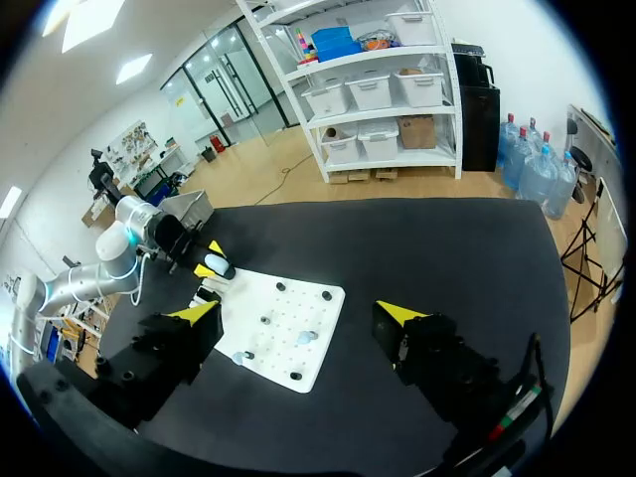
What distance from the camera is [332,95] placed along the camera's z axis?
121.0 cm

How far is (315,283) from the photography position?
320 millimetres

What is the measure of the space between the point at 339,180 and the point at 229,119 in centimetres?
321.3

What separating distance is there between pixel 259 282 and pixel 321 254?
0.385ft

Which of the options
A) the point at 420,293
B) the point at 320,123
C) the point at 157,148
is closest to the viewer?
the point at 420,293

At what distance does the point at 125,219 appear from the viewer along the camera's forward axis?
1.166ft

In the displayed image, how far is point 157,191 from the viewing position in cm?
304.7

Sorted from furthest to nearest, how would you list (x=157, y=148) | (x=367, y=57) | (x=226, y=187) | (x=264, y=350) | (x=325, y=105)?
(x=157, y=148) → (x=226, y=187) → (x=325, y=105) → (x=367, y=57) → (x=264, y=350)

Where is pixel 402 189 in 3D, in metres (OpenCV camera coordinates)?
(0.730, -0.320, 1.435)

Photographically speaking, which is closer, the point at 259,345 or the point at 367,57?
the point at 259,345

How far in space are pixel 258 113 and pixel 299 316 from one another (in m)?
3.85

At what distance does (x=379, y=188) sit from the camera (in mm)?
1536

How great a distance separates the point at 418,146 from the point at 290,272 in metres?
1.56

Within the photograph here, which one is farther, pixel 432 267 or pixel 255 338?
pixel 255 338

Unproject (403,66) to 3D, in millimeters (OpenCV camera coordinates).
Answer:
(780, -1315, 1133)

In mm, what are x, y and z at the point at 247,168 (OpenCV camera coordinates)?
(-802, -889, 2773)

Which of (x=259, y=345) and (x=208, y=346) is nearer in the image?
(x=208, y=346)

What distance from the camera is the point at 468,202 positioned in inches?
11.68

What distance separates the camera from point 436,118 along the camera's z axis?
1342mm

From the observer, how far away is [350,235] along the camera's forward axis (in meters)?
0.36

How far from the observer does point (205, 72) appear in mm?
2823

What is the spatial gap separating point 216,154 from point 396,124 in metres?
3.93

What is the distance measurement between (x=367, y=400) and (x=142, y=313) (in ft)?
1.92
